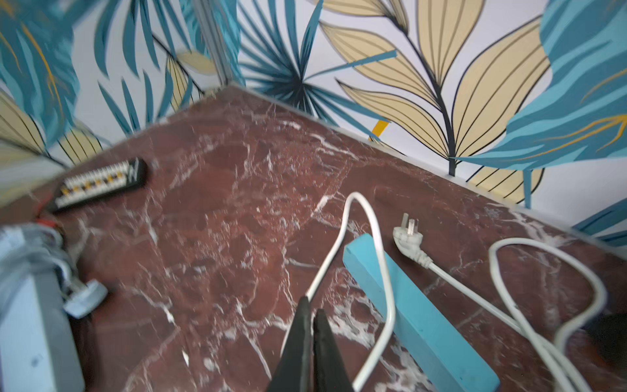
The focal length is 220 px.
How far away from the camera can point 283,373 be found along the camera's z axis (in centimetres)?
6.2

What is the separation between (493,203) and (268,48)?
0.529 meters

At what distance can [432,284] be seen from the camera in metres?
0.267

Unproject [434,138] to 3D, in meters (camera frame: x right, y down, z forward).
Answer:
(0.219, -0.087, 0.379)

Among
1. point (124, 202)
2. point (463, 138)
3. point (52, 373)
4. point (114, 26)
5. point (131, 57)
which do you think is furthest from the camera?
point (131, 57)

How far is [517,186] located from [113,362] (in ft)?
1.881

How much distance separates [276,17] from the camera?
453 mm

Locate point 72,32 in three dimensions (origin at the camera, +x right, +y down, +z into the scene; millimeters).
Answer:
(-468, -298, 435)

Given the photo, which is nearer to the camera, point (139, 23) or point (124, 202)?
point (124, 202)

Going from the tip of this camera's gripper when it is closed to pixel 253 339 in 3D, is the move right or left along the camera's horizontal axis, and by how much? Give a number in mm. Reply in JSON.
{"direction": "left", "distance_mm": 61}

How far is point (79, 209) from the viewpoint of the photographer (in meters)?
0.380

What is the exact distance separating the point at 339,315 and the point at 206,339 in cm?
15.3

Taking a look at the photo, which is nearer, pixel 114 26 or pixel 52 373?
pixel 52 373

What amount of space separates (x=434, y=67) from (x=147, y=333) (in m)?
0.499

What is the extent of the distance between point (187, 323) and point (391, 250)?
0.266m

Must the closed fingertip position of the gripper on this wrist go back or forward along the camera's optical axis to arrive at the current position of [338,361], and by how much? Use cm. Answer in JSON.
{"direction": "back", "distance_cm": 2.8}

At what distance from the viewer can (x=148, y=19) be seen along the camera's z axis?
1.683ft

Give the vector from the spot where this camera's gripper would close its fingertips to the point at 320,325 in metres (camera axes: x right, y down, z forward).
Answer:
(0.004, -0.005, -0.014)

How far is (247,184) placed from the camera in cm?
39.0

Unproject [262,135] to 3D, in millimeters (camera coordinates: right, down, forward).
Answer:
(-98, -116, 476)

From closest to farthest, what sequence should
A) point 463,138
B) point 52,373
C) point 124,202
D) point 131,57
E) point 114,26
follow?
point 52,373 < point 463,138 < point 124,202 < point 114,26 < point 131,57

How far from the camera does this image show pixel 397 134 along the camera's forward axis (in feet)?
1.381

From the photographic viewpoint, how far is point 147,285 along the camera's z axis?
29.1 cm

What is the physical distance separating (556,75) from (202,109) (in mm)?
639

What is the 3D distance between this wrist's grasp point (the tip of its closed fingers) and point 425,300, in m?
0.166

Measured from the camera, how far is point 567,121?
0.870ft
